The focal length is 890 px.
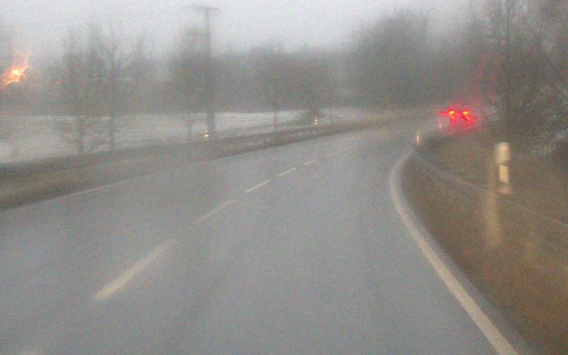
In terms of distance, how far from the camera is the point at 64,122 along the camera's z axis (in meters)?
36.4

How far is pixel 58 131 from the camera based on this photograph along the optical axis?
35940mm

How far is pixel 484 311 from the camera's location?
7587 mm

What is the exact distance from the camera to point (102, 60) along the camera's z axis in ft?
119

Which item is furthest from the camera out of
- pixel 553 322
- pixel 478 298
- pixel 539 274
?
pixel 539 274

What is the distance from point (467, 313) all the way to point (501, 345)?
139 centimetres

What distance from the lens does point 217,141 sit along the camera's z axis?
1381 inches

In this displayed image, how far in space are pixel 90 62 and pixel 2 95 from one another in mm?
21842

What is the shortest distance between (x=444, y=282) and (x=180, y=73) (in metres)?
41.3

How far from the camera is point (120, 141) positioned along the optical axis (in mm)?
36043

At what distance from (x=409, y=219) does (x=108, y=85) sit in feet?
77.9

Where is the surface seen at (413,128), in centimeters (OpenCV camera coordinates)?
(493, -176, 3380)

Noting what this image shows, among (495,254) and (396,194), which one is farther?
(396,194)

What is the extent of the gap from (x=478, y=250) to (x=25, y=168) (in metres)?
9.51

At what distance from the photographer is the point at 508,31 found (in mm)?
35081

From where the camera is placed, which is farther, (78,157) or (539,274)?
(78,157)

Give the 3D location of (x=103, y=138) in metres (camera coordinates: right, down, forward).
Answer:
(-7.18, -1.48, 35.73)

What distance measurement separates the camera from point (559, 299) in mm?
8310

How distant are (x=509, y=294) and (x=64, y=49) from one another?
29.5 meters

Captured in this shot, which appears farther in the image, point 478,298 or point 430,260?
point 430,260

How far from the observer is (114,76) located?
36373mm

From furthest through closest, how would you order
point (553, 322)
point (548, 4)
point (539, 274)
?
1. point (548, 4)
2. point (539, 274)
3. point (553, 322)

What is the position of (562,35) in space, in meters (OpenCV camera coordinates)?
(6.21, -3.01, 19.59)
